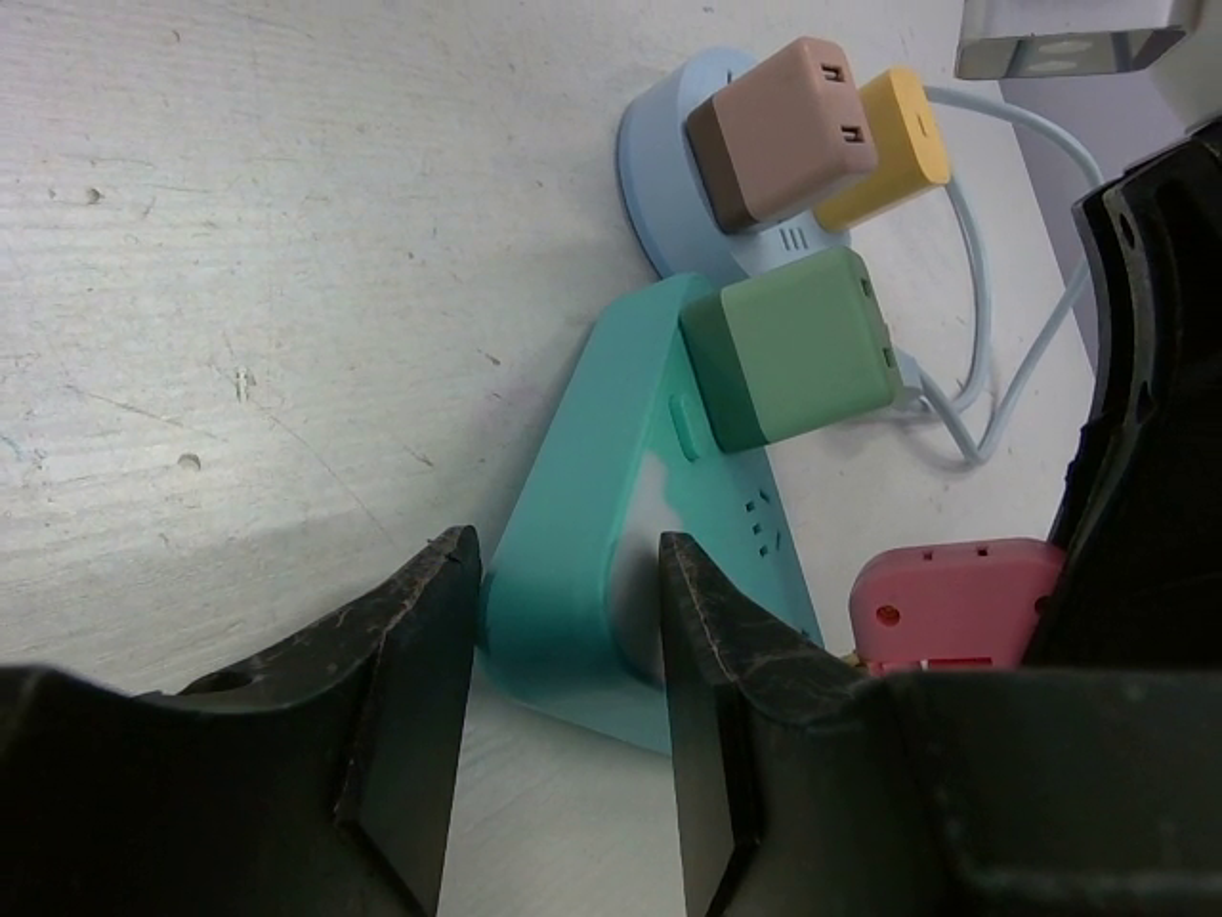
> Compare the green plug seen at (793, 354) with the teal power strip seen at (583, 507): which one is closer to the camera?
the teal power strip
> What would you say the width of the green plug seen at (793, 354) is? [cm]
5 cm
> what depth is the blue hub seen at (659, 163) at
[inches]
9 in
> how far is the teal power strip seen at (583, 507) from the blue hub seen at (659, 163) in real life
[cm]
14 cm
